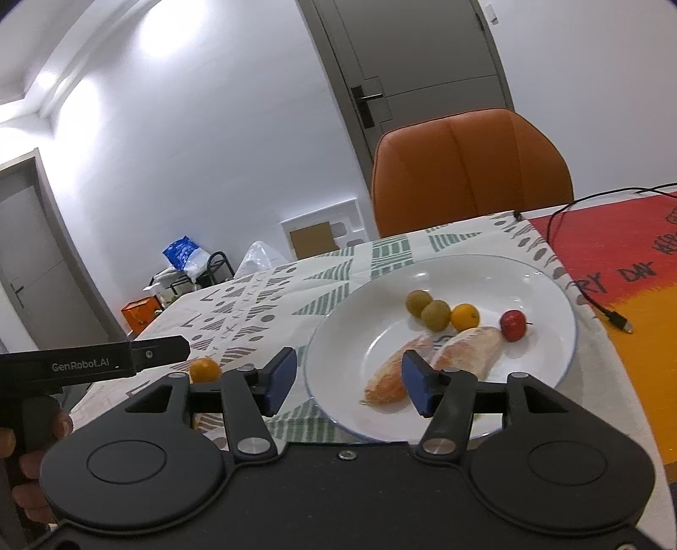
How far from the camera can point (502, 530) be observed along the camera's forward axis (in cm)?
3.2

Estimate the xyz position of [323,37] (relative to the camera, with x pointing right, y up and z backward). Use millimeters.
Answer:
(-125, 1244, -1272)

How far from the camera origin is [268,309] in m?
0.415

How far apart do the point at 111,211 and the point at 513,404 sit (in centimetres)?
270.9

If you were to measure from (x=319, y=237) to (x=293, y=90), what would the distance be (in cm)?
83.9

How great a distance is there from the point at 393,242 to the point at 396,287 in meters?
0.180

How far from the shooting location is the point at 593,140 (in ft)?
2.435

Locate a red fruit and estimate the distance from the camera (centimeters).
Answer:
(513, 325), 21.2 centimeters

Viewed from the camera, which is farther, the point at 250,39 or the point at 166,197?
the point at 166,197

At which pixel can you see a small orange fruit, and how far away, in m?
[464, 316], 0.241 m

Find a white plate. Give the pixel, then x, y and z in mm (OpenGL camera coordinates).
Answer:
(364, 339), at (15, -53, -280)

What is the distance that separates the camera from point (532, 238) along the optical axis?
12.60 inches

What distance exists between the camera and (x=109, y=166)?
5.722 ft

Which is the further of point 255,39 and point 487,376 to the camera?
point 255,39

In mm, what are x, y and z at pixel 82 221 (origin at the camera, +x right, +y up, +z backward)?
(-2322, 510, -2004)

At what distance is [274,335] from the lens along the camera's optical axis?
0.350 m

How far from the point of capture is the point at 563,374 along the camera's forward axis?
0.462 ft

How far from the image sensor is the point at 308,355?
24.3 centimetres

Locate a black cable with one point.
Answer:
(617,320)

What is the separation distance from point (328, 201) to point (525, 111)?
1159 millimetres

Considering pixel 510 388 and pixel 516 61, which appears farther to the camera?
pixel 516 61
